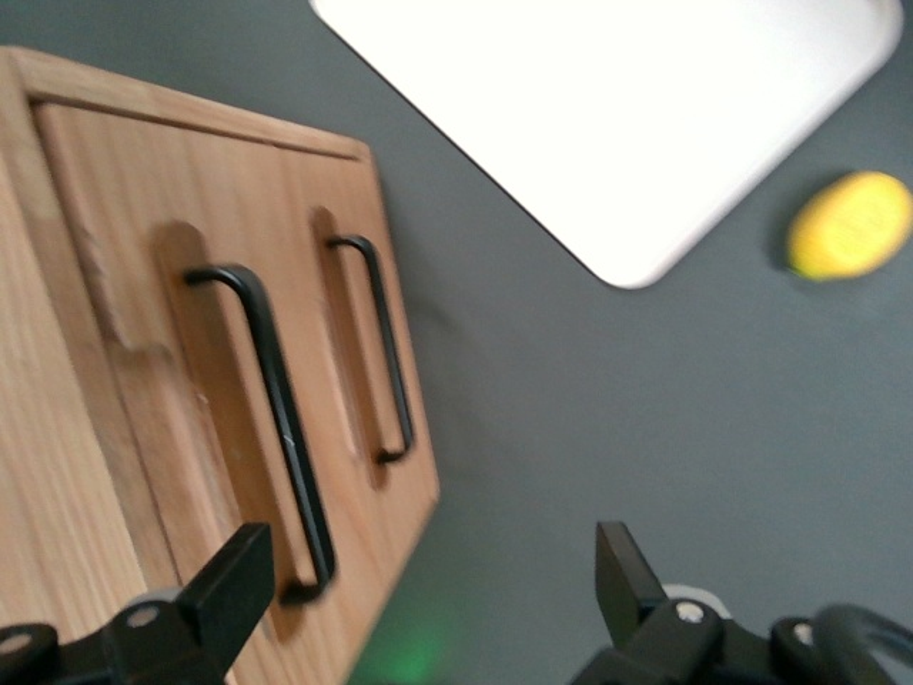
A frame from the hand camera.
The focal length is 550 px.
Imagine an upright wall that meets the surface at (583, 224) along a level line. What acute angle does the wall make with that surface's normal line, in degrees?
1

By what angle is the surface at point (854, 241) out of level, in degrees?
7

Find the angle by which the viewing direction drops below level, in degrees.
69

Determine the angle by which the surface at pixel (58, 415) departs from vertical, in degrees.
72

